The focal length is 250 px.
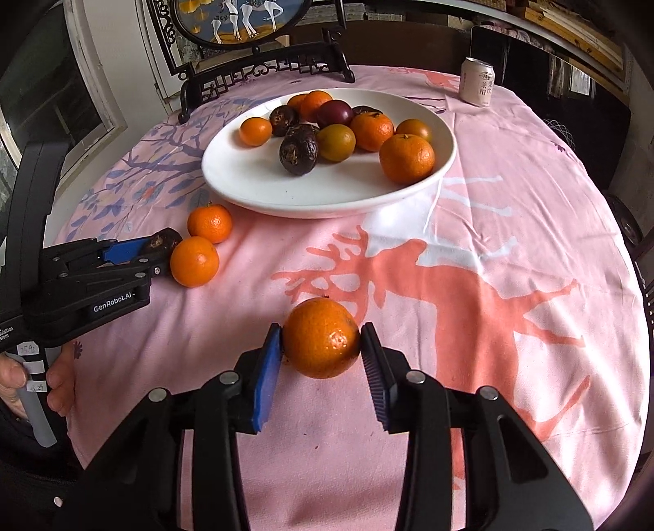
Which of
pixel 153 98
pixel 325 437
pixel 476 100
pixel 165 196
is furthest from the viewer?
pixel 153 98

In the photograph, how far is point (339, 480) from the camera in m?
0.092

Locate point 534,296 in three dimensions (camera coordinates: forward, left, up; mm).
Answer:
(129, -147, -21)

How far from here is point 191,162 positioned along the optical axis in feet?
0.930

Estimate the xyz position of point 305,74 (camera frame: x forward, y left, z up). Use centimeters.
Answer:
(46.7, 4.3, 45.2)

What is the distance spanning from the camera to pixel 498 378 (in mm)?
107

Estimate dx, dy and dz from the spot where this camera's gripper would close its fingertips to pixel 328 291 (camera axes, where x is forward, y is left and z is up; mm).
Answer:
(28, -2, 21)

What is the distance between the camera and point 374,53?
0.787 metres

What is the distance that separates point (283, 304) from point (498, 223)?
0.179 m

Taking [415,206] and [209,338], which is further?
[415,206]

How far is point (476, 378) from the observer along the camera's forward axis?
111 mm

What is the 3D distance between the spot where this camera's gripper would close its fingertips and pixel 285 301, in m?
0.040

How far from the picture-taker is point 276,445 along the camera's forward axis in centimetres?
10.7

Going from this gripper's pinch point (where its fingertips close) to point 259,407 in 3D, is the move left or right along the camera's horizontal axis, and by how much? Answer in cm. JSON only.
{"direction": "left", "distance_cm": 2.1}

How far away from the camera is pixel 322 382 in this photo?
4.95 inches

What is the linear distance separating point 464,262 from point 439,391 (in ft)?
0.373

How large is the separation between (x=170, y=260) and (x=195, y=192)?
118 millimetres

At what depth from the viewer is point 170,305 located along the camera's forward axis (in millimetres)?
163

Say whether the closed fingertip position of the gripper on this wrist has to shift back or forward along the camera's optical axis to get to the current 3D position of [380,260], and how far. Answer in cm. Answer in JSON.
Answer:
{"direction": "forward", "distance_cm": 3.5}

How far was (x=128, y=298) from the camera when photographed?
0.109 m

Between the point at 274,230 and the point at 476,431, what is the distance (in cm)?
18.1

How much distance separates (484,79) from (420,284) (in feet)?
1.346

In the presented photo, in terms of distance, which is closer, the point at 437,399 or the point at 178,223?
the point at 437,399

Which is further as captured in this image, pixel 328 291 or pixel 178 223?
pixel 178 223

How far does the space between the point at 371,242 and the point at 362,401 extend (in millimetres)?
105

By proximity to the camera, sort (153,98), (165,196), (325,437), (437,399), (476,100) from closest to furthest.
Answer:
(437,399)
(325,437)
(165,196)
(476,100)
(153,98)

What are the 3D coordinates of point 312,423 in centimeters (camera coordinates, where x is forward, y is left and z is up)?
(11.3, 0.6, -8.2)
